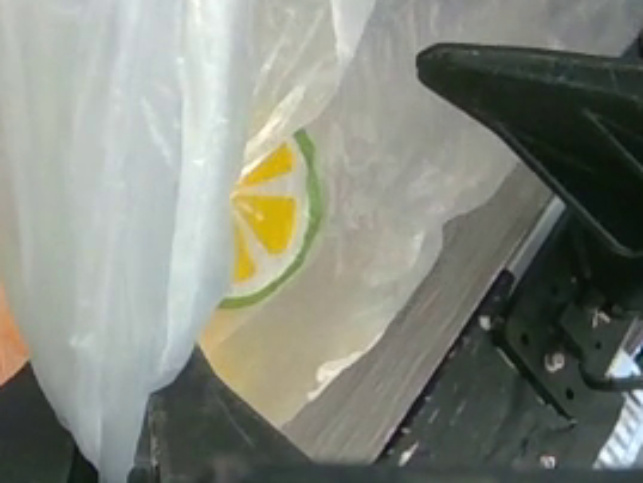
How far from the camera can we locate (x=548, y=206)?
638mm

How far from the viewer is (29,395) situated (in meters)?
0.095

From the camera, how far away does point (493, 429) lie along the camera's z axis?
565 mm

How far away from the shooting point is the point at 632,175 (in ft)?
0.858

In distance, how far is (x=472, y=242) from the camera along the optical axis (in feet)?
1.935

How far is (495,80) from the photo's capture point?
0.232 m

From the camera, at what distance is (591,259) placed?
63.2cm

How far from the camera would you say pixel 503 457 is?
564mm

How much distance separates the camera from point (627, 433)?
0.627 metres
